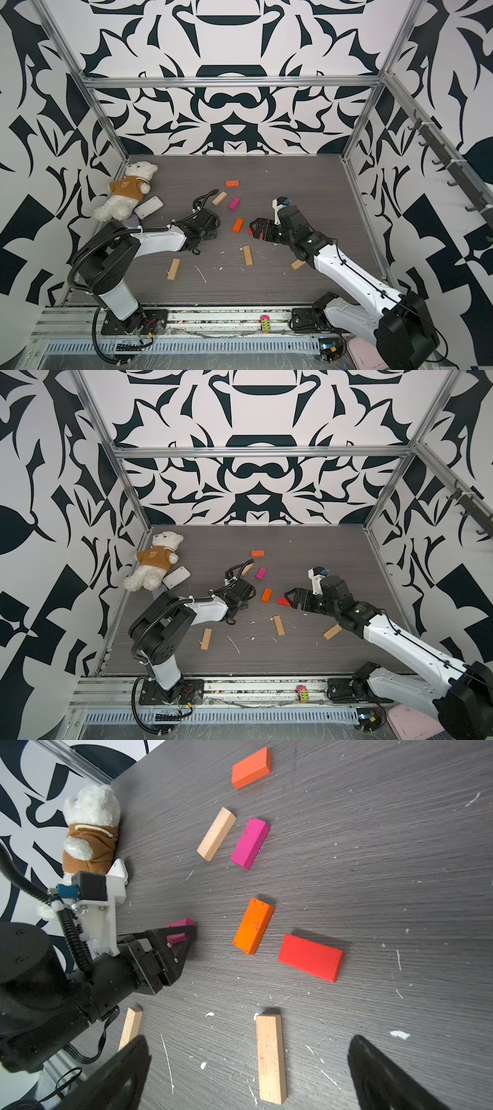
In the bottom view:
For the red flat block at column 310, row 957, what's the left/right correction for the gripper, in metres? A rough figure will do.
From here, 0.06 m to the right.
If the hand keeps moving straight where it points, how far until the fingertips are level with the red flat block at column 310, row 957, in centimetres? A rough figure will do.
11 cm more.
